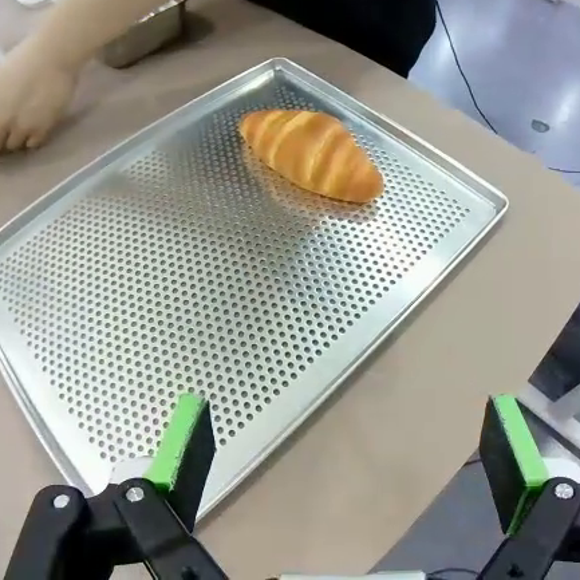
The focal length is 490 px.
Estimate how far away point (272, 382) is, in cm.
32.2
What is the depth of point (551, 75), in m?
2.122
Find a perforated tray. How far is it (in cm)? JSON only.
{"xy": [174, 271], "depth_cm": 36.2}
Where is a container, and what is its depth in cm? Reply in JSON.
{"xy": [156, 30], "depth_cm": 49.8}
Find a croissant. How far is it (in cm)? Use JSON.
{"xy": [306, 145], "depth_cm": 38.4}
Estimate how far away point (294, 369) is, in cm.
32.5
